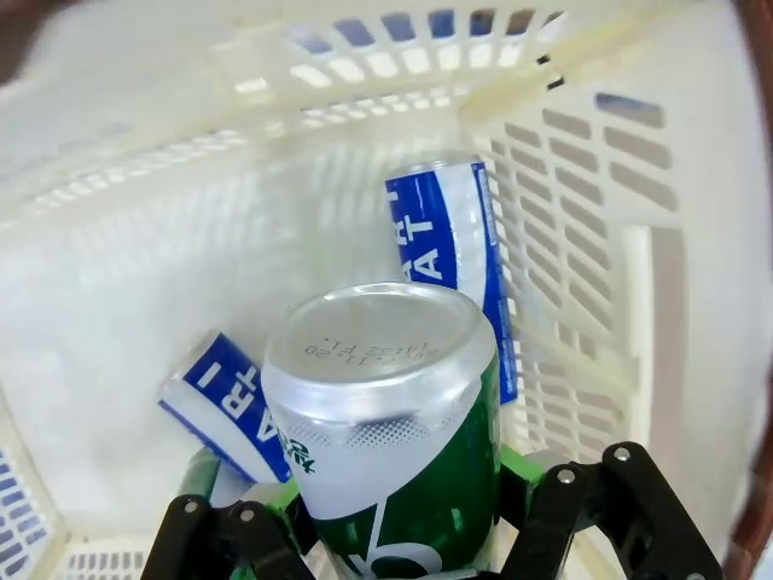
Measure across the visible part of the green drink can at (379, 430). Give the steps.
True span ~ 4.9 cm
Edge pixels: (279, 432), (494, 428)
Apparent span = sqrt((494 - 279)**2 + (432 - 428)**2) = 215 px
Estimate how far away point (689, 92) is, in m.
0.082
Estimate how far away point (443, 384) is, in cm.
8.3
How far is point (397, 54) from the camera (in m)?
0.119
